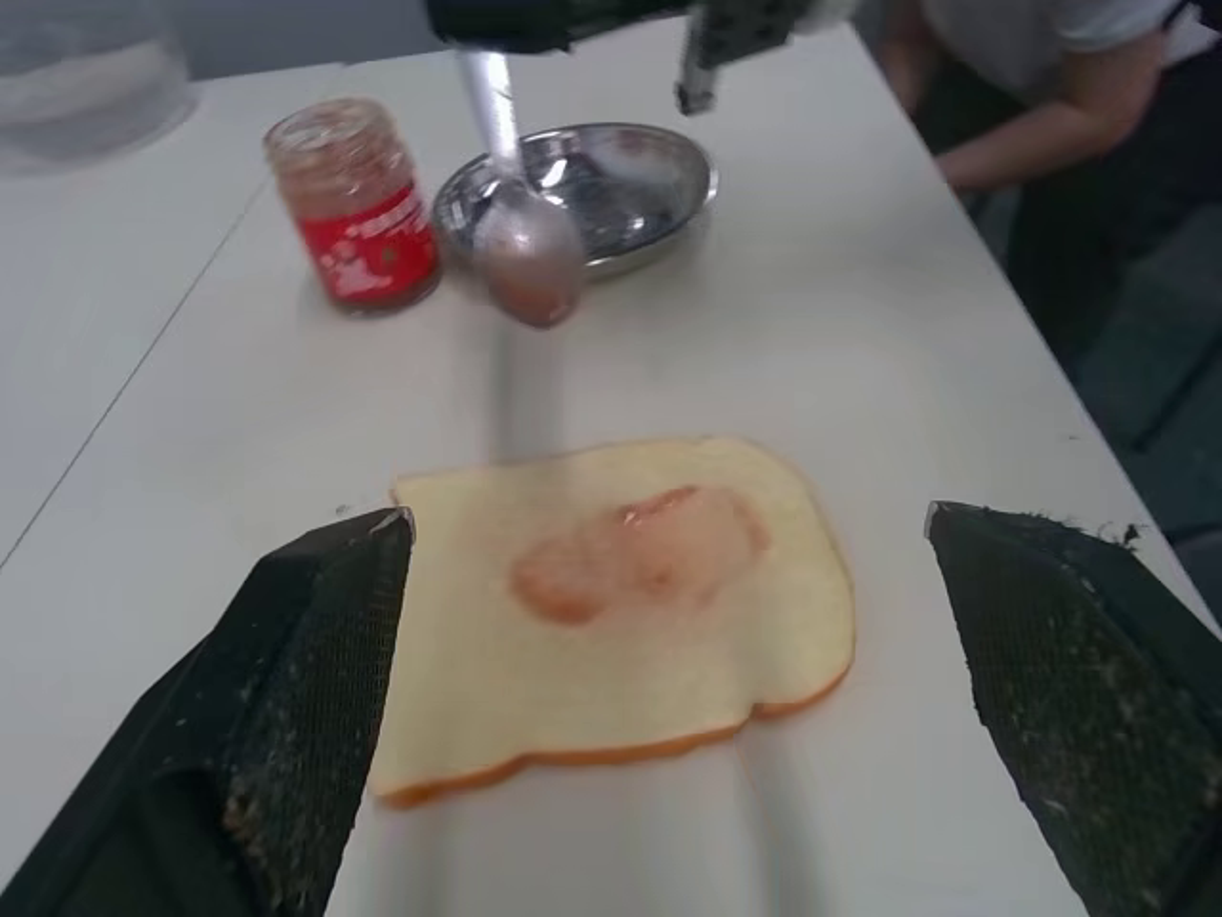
[request] how long is the jar at (340, 163)
Use inches. Number only.
[reply] 3.6
[request] How far away does the jar at (340, 163) sit from the point where this was shot in inches? Number only.
[reply] 12.1
[request] I'm about to grab the jar at (340, 163). How wide is it in inches? Number only.
[reply] 2.1
